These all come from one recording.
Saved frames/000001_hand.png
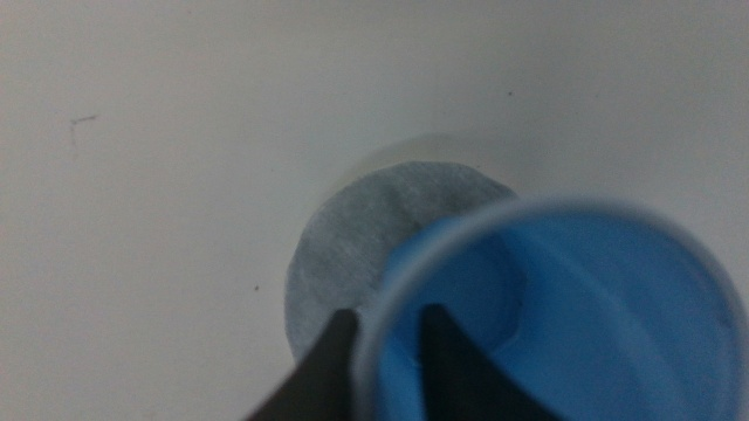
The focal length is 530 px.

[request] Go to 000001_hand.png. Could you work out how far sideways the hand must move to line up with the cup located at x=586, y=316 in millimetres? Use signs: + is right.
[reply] +65
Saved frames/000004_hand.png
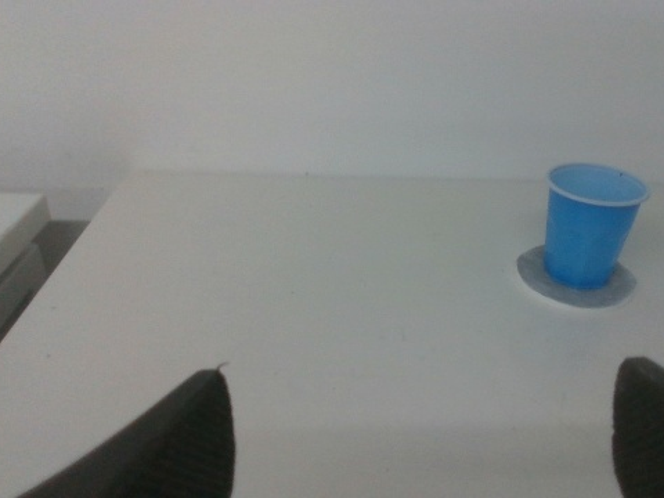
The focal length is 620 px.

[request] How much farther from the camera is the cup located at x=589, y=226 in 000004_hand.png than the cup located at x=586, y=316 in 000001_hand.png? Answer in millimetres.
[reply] 251
